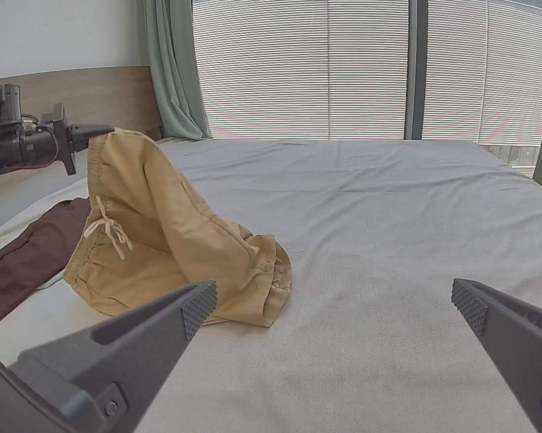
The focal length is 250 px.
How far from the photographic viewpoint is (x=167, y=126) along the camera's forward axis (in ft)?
4.939

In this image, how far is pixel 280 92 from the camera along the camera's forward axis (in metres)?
1.410

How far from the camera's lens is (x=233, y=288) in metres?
0.428

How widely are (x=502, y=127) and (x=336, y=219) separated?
1386 millimetres

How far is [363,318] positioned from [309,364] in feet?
0.372

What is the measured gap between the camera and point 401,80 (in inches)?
47.65

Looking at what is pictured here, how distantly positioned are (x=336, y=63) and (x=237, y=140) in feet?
2.455

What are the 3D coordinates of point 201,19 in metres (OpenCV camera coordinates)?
(-0.497, -1.167, 1.275)

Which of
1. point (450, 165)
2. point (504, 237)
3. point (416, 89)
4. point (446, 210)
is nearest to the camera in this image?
point (504, 237)

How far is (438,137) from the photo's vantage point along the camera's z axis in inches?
47.60

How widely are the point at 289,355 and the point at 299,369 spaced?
0.088 feet

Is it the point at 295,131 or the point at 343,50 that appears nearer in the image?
the point at 343,50

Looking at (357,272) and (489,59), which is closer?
(357,272)

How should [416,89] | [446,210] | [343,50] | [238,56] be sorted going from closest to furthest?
[446,210]
[416,89]
[343,50]
[238,56]

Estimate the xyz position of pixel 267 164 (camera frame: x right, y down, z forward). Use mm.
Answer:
(-18, -219, 1069)

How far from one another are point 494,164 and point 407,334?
978mm

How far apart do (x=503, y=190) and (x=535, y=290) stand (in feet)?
1.653

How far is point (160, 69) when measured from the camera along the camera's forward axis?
52.40 inches

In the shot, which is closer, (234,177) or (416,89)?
(234,177)

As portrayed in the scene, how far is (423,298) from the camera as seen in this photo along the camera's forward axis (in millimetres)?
384

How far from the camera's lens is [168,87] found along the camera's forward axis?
137.4 cm

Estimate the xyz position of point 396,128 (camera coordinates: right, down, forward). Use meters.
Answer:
(0.767, -0.526, 1.364)

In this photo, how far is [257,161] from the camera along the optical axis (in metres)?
1.116
